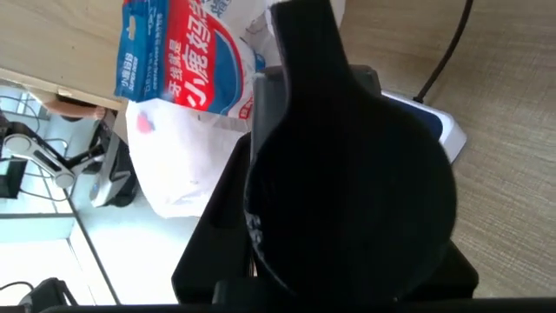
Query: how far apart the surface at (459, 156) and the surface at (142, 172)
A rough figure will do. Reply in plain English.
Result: The straight-line distance between the surface at (459, 156) and the surface at (142, 172) is 323 mm.
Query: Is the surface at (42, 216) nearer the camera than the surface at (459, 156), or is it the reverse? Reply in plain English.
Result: Of the two, the surface at (42, 216) and the surface at (459, 156), the one nearest the camera is the surface at (459, 156).
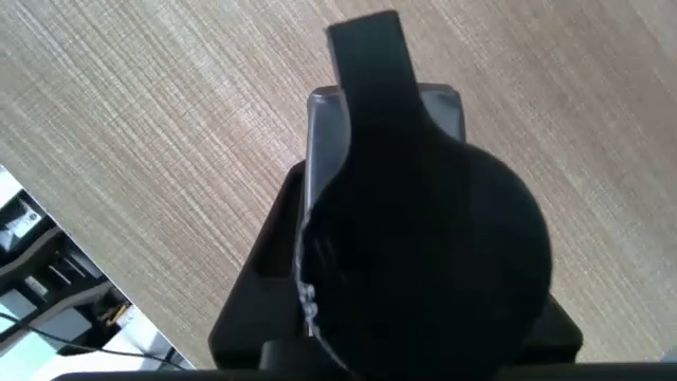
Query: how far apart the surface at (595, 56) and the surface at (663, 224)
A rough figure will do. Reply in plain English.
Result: The straight-line distance between the surface at (595, 56) and the surface at (663, 224) is 107 mm.
